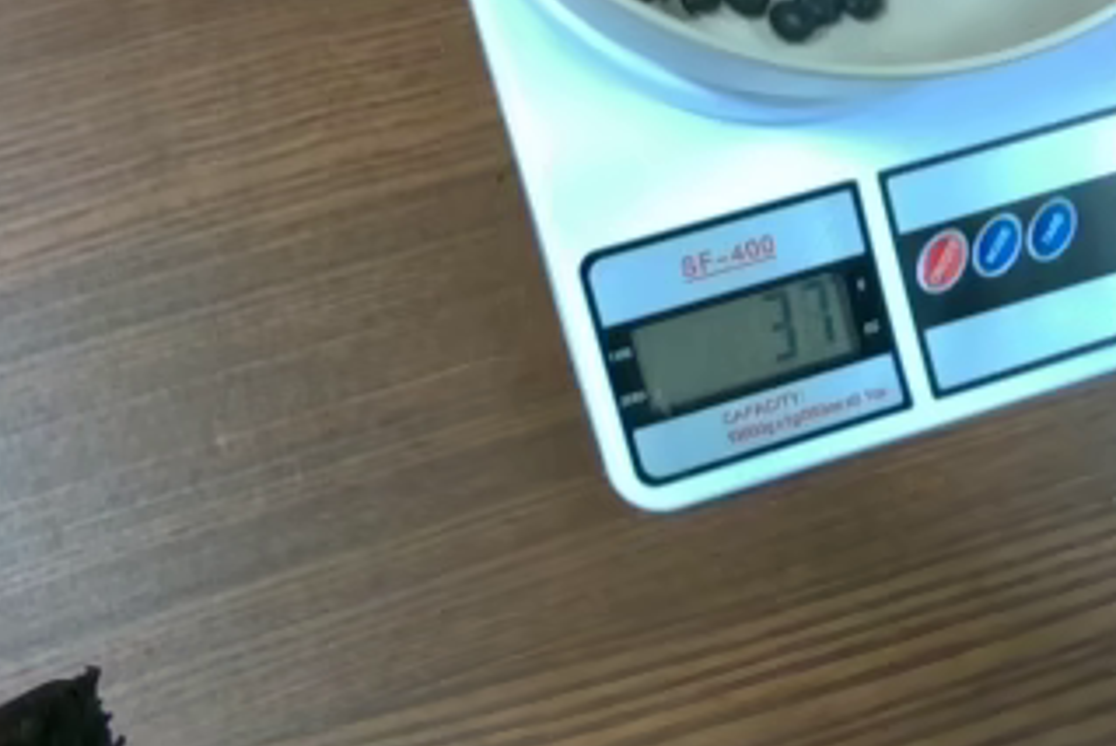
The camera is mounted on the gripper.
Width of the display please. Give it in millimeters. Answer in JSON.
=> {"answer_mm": 20}
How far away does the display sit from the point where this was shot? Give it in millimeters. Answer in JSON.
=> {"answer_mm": 263}
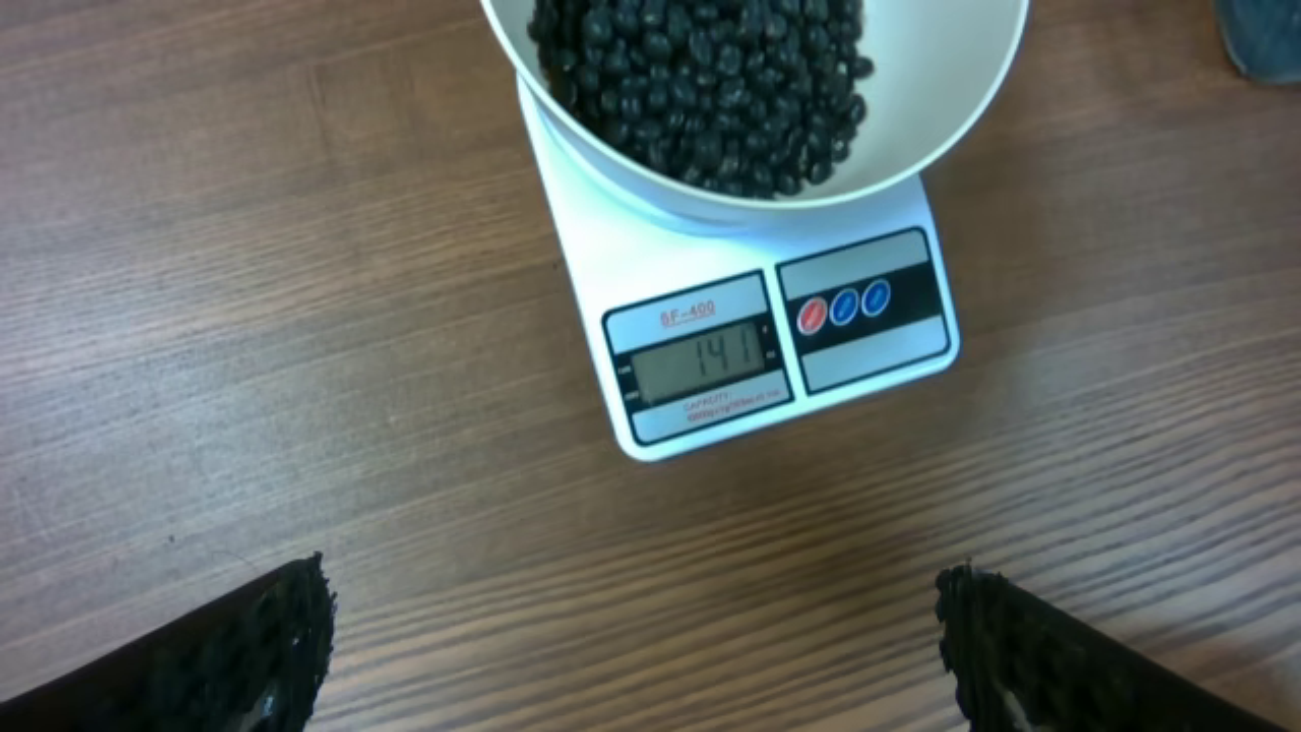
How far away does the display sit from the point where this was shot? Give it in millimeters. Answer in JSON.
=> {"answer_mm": 264}
